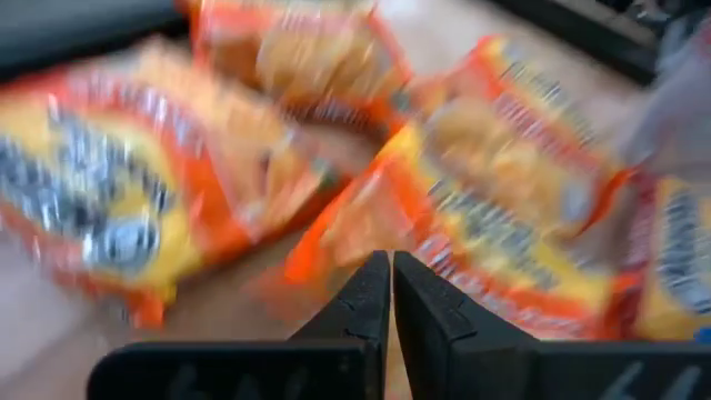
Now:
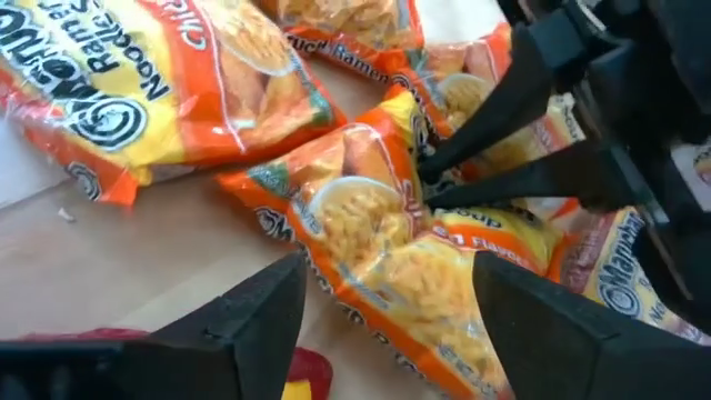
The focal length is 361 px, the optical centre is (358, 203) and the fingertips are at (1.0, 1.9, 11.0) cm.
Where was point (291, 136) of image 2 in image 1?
[303, 207]
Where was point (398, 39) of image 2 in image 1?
[385, 82]
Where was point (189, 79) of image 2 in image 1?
[192, 180]
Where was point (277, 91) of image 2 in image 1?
[279, 169]
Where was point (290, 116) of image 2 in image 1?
[297, 189]
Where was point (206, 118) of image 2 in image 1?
[216, 215]
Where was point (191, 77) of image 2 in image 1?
[194, 177]
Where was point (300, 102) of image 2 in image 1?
[303, 173]
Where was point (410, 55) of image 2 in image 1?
[394, 99]
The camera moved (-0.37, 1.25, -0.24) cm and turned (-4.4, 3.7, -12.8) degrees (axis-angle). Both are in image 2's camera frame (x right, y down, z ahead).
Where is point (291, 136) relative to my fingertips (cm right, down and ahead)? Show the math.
Match in image 1: (303, 207)
Lens distortion: small
Without the rotation = (303, 207) rotated by (4.4, -3.7, 12.8) degrees = (282, 164)
Parallax in y = 164 - 136 = 28 px
Pixels from centre = 164 - 203 = -39 px
Depth = (focal length * move down - pixels from centre * move ahead) / parallax = (361 * 1.25 - (-39) * (-0.24)) / 28 = (451.25 - 9.36) / 28 = 441.89 / 28 = 15.8 cm
Right of the camera = (x - centre x) * depth / focal length = (291 - 358) * 15.8 / 361 = -2.9 cm
Down from the camera = (y - centre y) * depth / focal length = (136 - 203) * 15.8 / 361 = -2.9 cm
From the fingertips = (right, down, depth) - fingertips = (-2.9, -2.9, 15.8) - (1.0, 1.9, 11.0) = (-3.9, -4.8, 4.8) cm
Between the fingers? no
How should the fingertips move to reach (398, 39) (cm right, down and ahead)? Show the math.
Match in image 1: (385, 82)
Lens distortion: small
Without the rotation = (385, 82) rotated by (4.4, -3.7, 12.8) degrees = (392, 58)
Parallax in y = 58 - 39 = 19 px
Pixels from centre = 58 - 203 = -145 px
Depth = (focal length * move down - pixels from centre * move ahead) / parallax = (361 * 1.25 - (-145) * (-0.24)) / 19 = (451.25 - 34.8) / 19 = 416.45 / 19 = 21.9 cm
Right of the camera = (x - centre x) * depth / focal length = (398 - 358) * 21.9 / 361 = 2.4 cm
Down from the camera = (y - centre y) * depth / focal length = (39 - 203) * 21.9 / 361 = -9.9 cm
From the fingertips = (right, down, depth) - fingertips = (2.4, -9.9, 21.9) - (1.0, 1.9, 11.0) = (1.4, -11.8, 10.9) cm
Between the fingers? no
